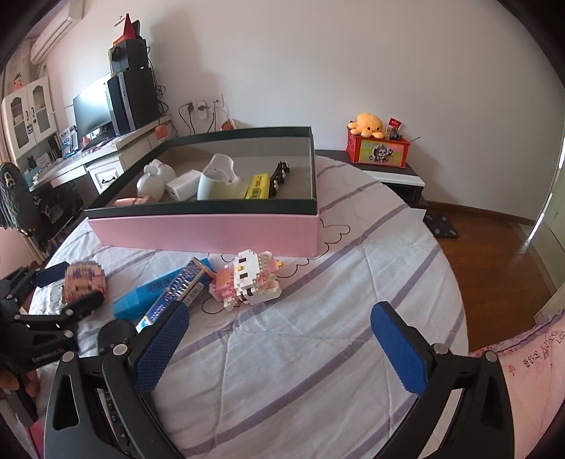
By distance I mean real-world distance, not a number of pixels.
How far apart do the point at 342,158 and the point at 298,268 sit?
111.1 centimetres

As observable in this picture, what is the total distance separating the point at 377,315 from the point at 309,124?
128.9 cm

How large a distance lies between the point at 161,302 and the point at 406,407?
0.192 m

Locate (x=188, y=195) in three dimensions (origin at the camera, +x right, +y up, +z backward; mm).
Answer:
(-122, 63, -274)

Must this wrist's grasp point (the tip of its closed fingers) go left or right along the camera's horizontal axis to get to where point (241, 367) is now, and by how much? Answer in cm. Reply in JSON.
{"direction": "left", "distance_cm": 2.6}

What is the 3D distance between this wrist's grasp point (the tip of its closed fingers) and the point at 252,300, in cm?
3.4

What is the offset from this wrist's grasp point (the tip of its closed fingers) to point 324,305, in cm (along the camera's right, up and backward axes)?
(3.4, -1.1, -2.9)

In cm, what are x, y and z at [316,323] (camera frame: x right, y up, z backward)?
(2.7, -5.9, -14.7)

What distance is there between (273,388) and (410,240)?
191 millimetres

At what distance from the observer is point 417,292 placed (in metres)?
0.155

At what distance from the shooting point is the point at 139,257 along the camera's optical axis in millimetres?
209

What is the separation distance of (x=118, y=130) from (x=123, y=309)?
1247 mm

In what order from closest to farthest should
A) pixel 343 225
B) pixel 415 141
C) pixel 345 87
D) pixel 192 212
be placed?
1. pixel 192 212
2. pixel 343 225
3. pixel 345 87
4. pixel 415 141

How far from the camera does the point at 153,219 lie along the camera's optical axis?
18.6 centimetres

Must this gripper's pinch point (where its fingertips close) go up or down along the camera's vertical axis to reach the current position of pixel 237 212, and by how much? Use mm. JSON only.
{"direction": "up", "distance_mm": 60}

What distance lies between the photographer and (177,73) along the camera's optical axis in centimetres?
92.9

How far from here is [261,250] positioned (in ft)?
0.648

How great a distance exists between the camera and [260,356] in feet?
0.434

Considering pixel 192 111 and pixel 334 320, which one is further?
pixel 192 111

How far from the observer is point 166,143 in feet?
1.168

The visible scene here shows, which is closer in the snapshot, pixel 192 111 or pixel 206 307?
pixel 206 307

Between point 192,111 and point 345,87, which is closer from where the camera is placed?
point 345,87

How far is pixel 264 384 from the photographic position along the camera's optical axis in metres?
0.117

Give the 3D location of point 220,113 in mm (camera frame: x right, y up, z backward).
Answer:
(-351, 782, -1130)

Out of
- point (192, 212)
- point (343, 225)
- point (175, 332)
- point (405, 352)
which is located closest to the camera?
point (405, 352)

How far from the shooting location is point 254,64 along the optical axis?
91.3 cm

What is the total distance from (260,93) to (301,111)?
264mm
